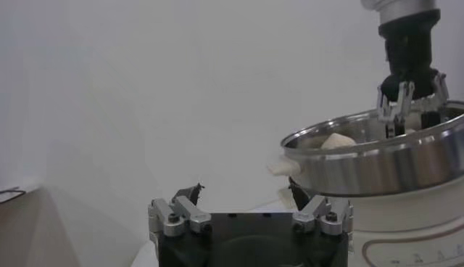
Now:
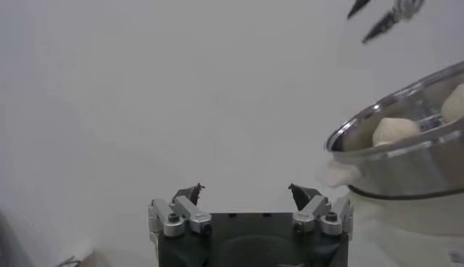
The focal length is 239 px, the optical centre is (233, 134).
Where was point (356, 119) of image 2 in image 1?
[312, 129]
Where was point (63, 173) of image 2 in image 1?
[25, 104]
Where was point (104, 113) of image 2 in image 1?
[85, 57]
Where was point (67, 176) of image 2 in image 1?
[29, 108]
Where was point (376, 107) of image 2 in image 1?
[330, 123]
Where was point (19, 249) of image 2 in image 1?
out of view
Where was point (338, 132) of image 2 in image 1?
[295, 135]
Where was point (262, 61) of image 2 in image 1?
[251, 55]
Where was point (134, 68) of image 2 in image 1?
[128, 23]
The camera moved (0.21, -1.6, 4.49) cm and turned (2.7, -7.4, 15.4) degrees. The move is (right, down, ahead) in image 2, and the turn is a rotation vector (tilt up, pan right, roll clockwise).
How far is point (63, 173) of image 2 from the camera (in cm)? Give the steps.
Match in image 1: (25, 104)
Lens distortion: small
With the camera's turn undone = (25, 104) rotated by (-2.7, 7.4, -15.4) degrees = (75, 165)
Parallax in x = 75 - 63 = 12 px
Pixels from centre = 75 - 233 = -158 px
Depth = (focal length * move right - pixels from centre * move ahead) / parallax = (239 * 0.21 - (-158) * 4.49) / 12 = (50.19 - (-709.42)) / 12 = 759.61 / 12 = 63.3 cm
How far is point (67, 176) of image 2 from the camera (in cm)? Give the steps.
Match in image 1: (29, 108)
Lens distortion: small
With the camera's turn undone = (29, 108) rotated by (-2.7, 7.4, -15.4) degrees = (79, 167)
Parallax in x = 79 - 67 = 12 px
Pixels from centre = 79 - 233 = -154 px
Depth = (focal length * move right - pixels from centre * move ahead) / parallax = (239 * 0.21 - (-154) * 4.49) / 12 = (50.19 - (-691.46)) / 12 = 741.65 / 12 = 61.8 cm
